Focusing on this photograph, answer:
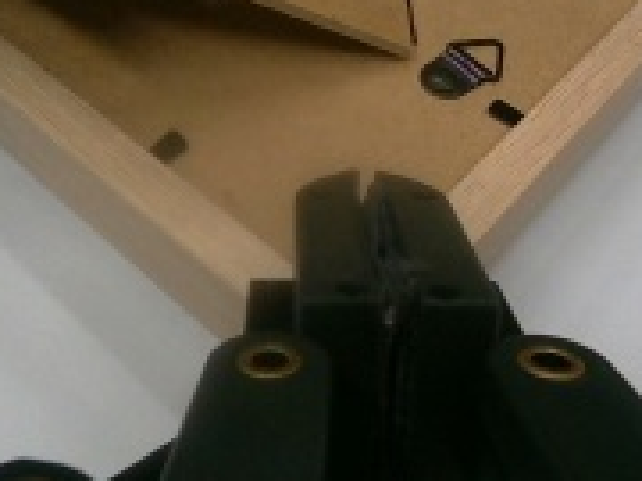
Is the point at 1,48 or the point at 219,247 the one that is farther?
the point at 1,48

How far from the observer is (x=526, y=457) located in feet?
0.203

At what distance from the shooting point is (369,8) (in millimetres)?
149

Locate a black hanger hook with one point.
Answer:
(461, 65)

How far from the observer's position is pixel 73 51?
0.479 ft

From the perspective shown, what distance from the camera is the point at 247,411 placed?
0.063m

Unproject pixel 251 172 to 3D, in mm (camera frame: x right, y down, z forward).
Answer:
(-12, -11, 128)

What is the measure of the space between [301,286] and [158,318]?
0.073 meters

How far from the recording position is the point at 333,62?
0.484 ft

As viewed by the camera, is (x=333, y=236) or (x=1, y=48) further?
(x=1, y=48)

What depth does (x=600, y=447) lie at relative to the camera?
0.196 ft

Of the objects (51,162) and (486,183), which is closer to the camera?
(486,183)

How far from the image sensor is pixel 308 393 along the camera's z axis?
0.214 ft

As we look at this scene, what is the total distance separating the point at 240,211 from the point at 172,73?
0.044m

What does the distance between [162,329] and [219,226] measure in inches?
1.73

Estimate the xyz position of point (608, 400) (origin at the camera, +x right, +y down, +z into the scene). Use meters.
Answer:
(0.024, 0.013, 0.065)

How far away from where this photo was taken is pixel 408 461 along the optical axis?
0.076m

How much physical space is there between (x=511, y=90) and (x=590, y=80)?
1.4 centimetres
